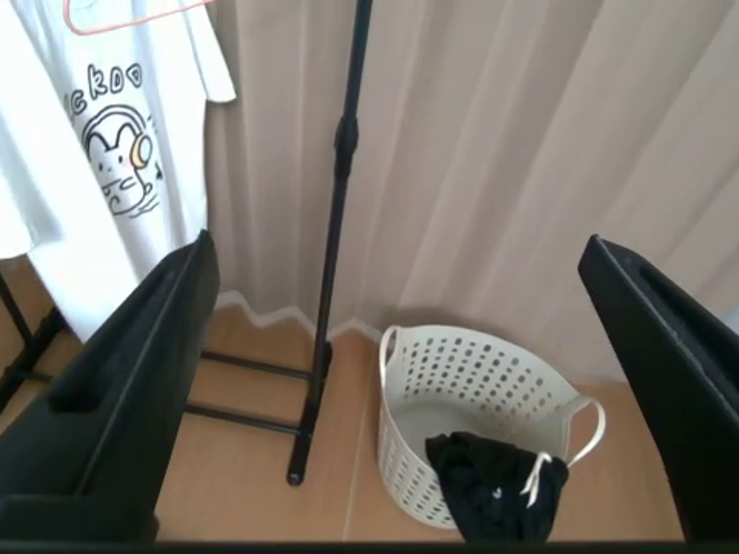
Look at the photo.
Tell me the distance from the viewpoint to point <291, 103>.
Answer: ~0.998 m.
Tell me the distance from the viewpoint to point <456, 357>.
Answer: ~1.209 m.
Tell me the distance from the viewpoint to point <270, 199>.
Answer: ~1.147 m.
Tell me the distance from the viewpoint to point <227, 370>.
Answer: ~1.338 m.
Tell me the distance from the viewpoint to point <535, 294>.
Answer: ~1.281 m.
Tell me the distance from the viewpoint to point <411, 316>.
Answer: ~1.399 m.
